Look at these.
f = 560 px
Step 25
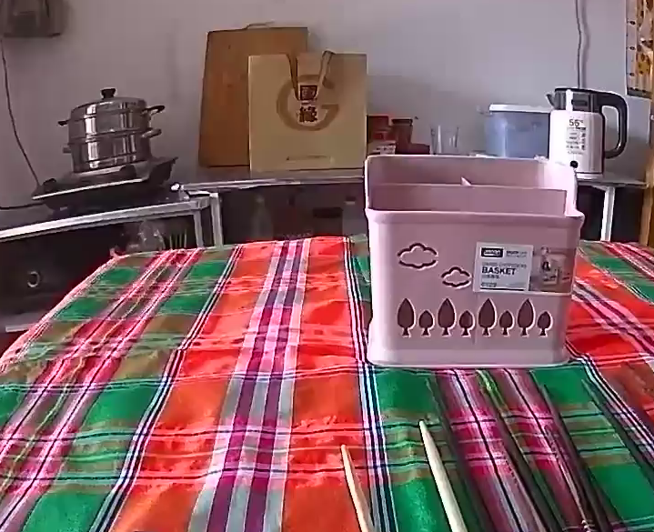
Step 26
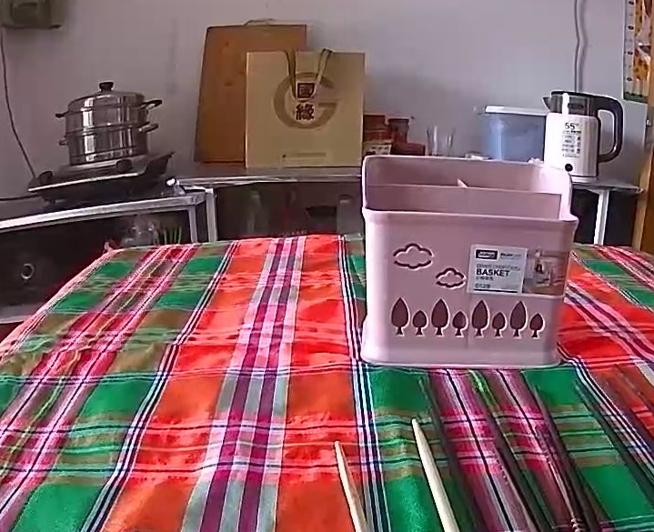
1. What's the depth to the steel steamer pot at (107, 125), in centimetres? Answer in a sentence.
I'd say 139 centimeters.
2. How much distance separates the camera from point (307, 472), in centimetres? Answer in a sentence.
Its depth is about 27 centimeters.
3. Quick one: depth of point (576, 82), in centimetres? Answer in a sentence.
The depth is 170 centimeters.
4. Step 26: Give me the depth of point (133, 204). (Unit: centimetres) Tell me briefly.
127 centimeters from the camera.
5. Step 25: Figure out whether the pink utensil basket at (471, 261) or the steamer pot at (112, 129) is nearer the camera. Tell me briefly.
Should be the pink utensil basket.
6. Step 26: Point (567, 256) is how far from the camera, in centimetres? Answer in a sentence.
It's roughly 36 centimeters from the lens.
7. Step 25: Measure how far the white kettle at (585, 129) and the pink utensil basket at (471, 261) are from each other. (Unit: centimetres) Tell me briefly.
Somewhere around 113 centimeters.
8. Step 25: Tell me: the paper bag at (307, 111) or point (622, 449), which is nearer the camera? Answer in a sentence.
The closer one is point (622, 449).
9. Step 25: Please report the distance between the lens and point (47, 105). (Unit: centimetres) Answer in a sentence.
The depth is 165 centimeters.
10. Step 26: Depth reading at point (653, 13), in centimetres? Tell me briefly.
Roughly 124 centimeters.
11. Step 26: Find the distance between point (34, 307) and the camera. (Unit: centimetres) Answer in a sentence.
Point (34, 307) sits about 138 centimeters away.
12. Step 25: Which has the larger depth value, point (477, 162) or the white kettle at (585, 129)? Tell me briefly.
Probably the white kettle at (585, 129).
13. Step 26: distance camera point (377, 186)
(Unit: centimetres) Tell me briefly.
Roughly 41 centimeters.
